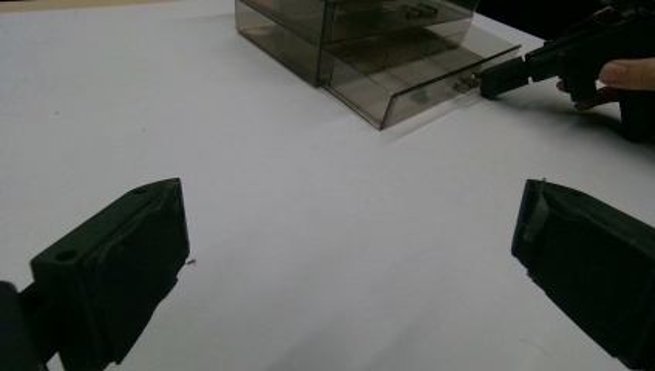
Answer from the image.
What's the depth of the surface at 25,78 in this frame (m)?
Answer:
0.237 meters
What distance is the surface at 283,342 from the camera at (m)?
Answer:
0.135 meters
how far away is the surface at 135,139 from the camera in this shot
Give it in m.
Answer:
0.208 meters
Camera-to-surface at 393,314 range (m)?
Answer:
0.151 meters
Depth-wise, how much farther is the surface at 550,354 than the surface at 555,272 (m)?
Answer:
0.071 meters
